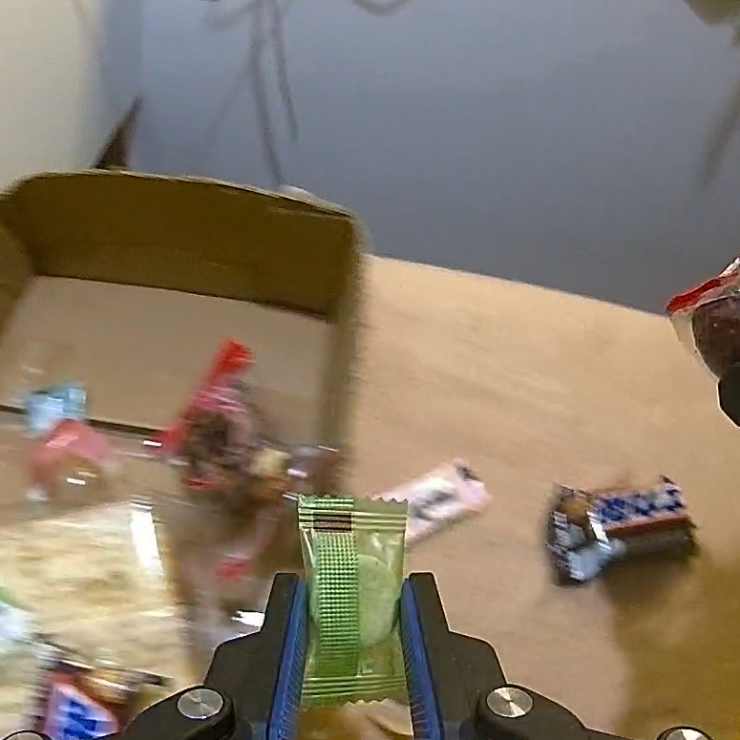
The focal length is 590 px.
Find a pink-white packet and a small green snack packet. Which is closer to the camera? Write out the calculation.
Pink-white packet: pixel (436, 499), depth ≈ 23.3 cm
Small green snack packet: pixel (352, 596), depth ≈ 12.1 cm
Comparison: 12.1 < 23.3
Answer: small green snack packet
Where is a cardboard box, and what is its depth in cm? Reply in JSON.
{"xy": [191, 217], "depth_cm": 23.1}
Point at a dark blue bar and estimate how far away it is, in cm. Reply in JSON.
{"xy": [618, 532], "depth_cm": 22.4}
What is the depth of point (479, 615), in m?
0.22
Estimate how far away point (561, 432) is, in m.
0.26
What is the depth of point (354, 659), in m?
0.12
